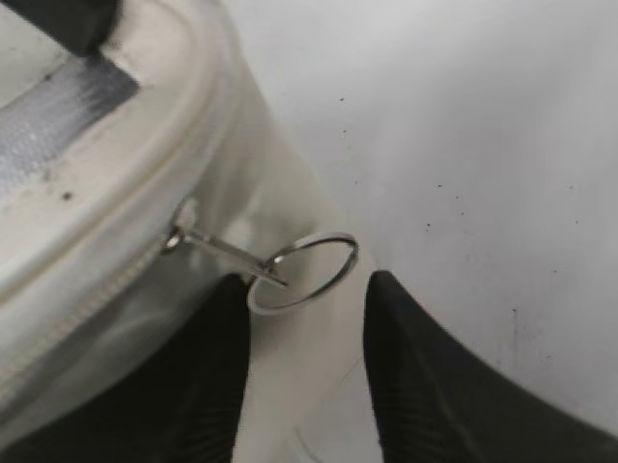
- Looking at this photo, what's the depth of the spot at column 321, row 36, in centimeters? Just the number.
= 23
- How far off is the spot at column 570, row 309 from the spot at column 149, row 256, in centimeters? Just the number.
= 13
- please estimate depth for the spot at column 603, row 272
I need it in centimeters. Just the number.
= 15
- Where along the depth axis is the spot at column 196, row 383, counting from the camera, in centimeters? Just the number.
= 7
